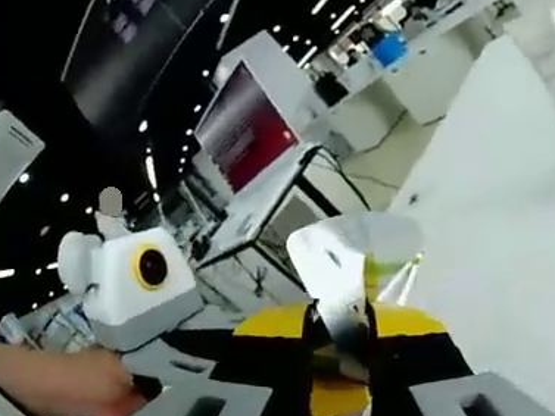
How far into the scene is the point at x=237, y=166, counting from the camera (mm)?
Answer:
813 millimeters
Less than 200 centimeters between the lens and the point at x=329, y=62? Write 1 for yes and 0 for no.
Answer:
0
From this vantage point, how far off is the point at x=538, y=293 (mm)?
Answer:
203 millimeters
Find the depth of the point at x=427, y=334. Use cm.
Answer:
7.8 centimeters
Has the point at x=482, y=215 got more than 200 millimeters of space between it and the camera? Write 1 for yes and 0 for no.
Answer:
1
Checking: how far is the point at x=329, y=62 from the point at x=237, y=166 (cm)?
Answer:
428.1 centimeters
